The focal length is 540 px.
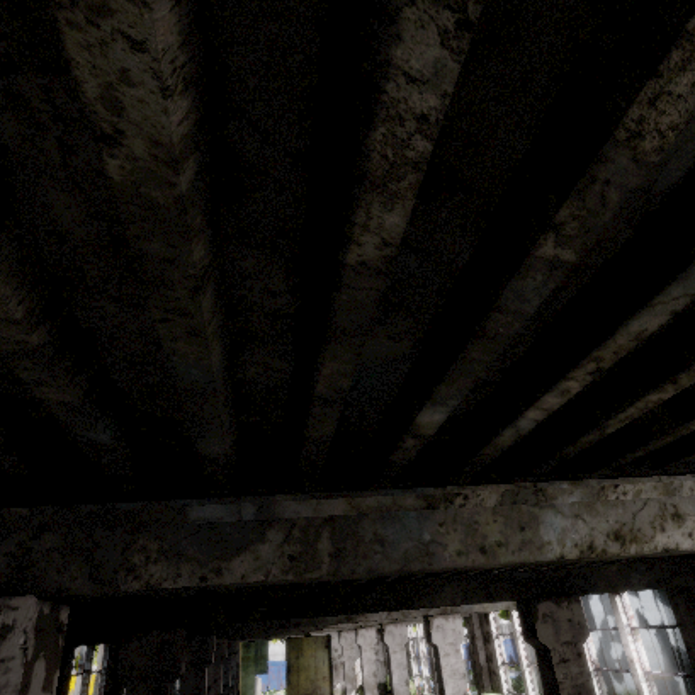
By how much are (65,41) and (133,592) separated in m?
2.87

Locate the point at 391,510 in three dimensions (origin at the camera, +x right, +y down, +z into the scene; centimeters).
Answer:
(25, 90, 316)

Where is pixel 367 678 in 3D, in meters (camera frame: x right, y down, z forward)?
(0.83, 13.57, 23.95)

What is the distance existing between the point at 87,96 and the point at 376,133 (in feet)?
1.76

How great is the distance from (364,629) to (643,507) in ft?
79.0

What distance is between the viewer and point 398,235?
4.45ft

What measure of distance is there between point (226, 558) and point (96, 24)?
8.97 feet

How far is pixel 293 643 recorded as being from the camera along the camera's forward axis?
3527cm

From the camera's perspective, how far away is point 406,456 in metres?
3.18

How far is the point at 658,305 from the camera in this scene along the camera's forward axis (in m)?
1.80

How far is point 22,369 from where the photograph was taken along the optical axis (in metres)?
1.84

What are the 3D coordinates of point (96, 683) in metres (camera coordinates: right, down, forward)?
(-7.34, 9.68, 16.75)

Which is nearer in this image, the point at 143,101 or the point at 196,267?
the point at 143,101

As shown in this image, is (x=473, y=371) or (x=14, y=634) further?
(x=14, y=634)

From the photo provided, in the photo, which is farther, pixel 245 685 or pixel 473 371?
pixel 245 685

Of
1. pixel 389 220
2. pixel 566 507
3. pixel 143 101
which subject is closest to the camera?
pixel 143 101

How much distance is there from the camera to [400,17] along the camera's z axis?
2.76 ft

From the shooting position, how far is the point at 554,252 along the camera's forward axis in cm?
148

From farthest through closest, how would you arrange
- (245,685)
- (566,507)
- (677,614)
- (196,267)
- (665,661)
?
(245,685) > (665,661) > (677,614) > (566,507) > (196,267)

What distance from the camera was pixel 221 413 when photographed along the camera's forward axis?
238 centimetres

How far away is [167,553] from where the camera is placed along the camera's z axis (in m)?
2.96

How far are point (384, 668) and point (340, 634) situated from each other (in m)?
7.34

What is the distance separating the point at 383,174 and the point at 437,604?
879 cm
